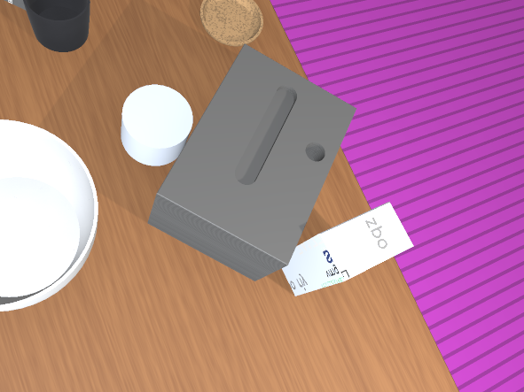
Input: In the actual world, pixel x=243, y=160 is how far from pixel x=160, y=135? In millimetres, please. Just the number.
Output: 75
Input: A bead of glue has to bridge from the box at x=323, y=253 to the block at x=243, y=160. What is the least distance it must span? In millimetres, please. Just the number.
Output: 8
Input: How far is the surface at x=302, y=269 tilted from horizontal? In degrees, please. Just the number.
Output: 90
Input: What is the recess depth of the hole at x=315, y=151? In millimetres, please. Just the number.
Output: 19
